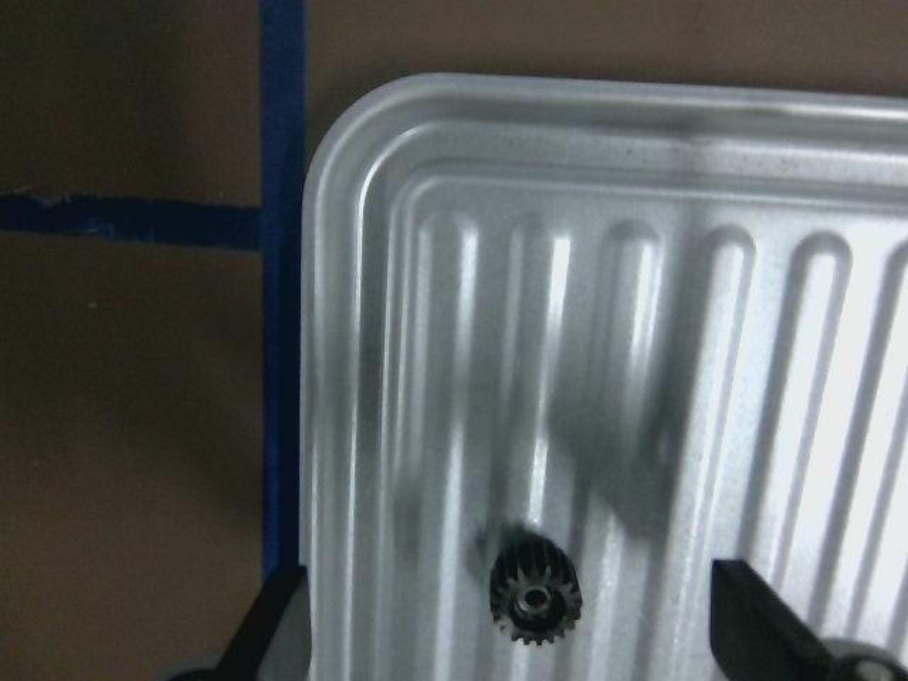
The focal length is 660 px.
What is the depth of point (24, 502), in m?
0.173
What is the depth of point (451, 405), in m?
0.155
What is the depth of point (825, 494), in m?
0.154
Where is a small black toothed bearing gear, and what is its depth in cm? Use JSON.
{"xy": [534, 589], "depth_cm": 15.6}
